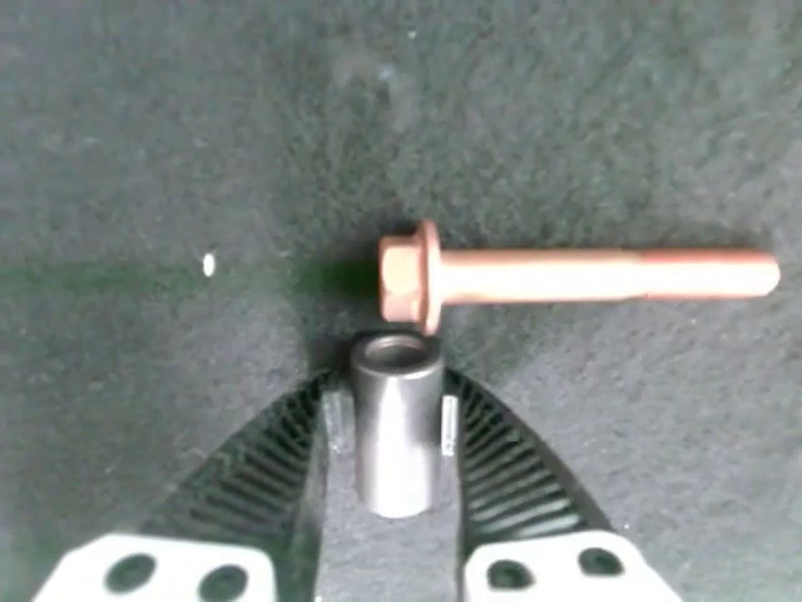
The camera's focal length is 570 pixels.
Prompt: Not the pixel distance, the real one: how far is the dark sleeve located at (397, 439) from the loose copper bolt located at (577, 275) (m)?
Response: roughly 0.053 metres

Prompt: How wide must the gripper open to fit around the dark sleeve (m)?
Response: That'd be about 0.019 metres.

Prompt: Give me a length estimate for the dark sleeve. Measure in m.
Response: It comes to about 0.043 metres.

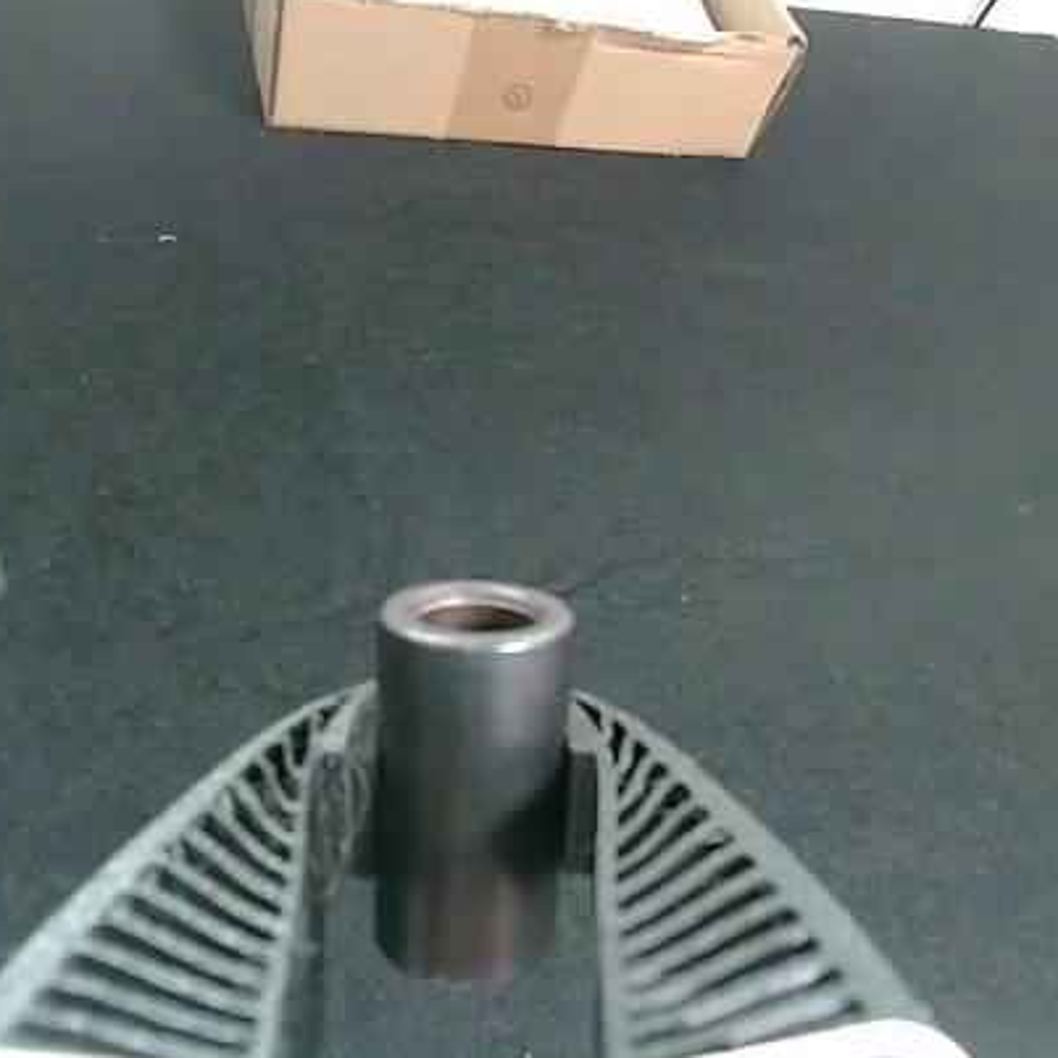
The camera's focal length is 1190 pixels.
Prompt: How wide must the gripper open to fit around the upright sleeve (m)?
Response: That'd be about 0.019 metres.

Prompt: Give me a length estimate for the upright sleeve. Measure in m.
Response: It comes to about 0.041 metres.

